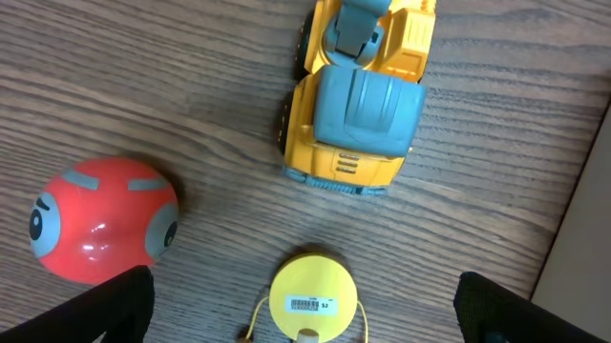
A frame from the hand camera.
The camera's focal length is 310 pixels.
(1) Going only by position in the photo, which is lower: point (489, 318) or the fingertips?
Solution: Point (489, 318) is lower in the photo.
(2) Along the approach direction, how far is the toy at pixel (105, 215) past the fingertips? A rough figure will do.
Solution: 0.03 metres from the fingertips.
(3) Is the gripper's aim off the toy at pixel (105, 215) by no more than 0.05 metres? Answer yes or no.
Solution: no
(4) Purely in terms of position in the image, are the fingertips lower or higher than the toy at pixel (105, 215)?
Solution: The fingertips are lower in the image.
